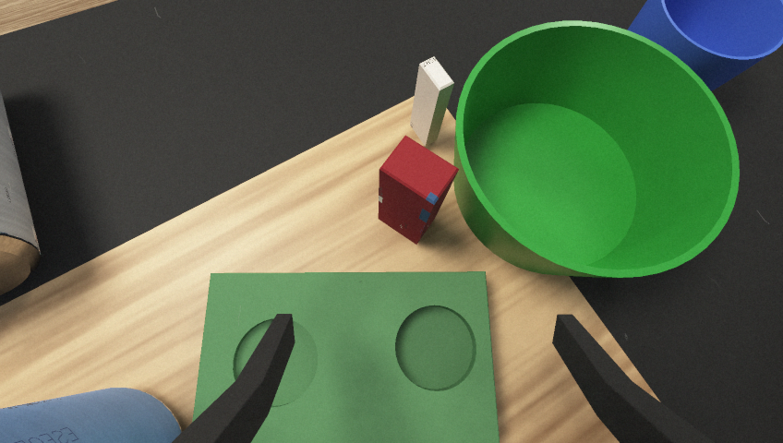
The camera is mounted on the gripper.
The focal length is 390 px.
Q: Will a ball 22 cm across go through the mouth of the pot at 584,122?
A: no
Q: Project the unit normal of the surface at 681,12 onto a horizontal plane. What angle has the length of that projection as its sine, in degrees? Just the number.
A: 85
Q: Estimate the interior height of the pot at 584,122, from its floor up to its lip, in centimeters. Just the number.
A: 5
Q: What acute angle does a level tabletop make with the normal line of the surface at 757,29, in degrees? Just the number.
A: 3
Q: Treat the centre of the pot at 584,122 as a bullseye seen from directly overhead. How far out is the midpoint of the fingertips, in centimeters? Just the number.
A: 11
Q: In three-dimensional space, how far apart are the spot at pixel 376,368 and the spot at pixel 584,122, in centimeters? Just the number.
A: 17
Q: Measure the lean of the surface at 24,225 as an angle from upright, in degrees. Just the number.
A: 13
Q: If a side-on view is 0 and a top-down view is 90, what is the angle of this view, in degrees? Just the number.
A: 73
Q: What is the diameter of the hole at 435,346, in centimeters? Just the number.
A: 3
